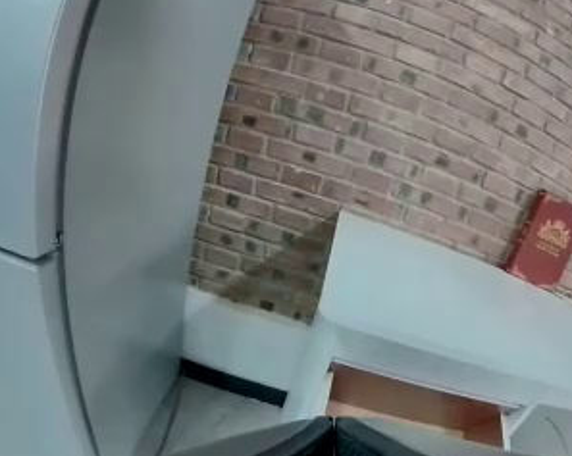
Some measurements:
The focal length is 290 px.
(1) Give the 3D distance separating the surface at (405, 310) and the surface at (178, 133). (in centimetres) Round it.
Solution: Approx. 52 cm
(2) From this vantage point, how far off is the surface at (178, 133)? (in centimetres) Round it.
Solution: Approx. 57 cm
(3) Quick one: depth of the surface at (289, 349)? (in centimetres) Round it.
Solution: Approx. 91 cm
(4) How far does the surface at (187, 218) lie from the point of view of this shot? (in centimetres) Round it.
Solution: Approx. 75 cm
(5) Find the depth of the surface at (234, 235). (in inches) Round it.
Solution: Approx. 35 in
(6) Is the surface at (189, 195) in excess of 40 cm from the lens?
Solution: Yep
